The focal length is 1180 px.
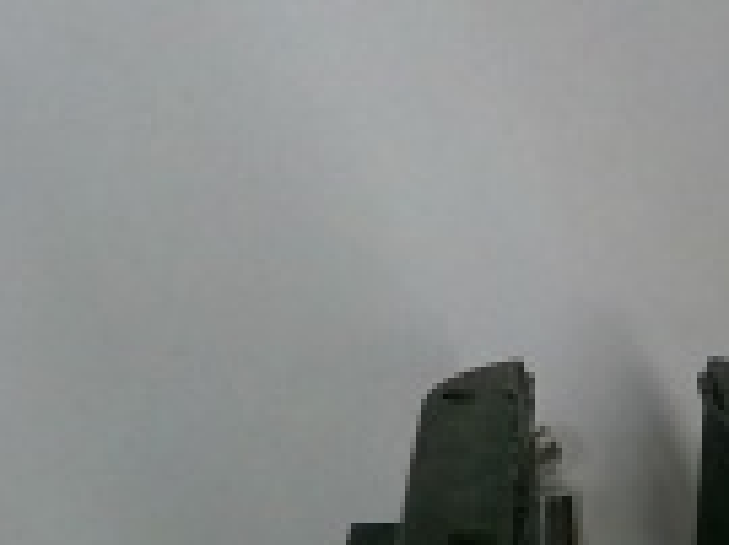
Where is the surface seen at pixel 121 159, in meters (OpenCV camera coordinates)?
(-0.026, -0.012, 0.134)

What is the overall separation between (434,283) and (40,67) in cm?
5.0

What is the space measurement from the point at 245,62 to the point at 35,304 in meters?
0.035

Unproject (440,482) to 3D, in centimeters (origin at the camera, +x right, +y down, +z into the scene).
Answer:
(0.5, 1.5, 8.1)

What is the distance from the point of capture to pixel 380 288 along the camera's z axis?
0.415 ft

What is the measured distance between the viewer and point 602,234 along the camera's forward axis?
0.124 meters

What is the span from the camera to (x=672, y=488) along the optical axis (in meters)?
0.117

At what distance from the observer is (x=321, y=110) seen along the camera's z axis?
132 mm

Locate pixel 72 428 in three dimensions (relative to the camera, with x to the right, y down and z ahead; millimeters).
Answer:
(-30, 17, 128)

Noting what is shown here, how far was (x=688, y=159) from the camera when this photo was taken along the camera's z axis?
125mm

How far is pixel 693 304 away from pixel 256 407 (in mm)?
47

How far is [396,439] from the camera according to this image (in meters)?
0.123

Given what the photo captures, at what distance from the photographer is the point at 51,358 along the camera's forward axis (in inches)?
5.12

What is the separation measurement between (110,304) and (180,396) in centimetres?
1.3

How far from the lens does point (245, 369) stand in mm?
127

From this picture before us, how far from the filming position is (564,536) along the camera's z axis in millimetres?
118

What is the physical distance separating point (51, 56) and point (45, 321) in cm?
3.0
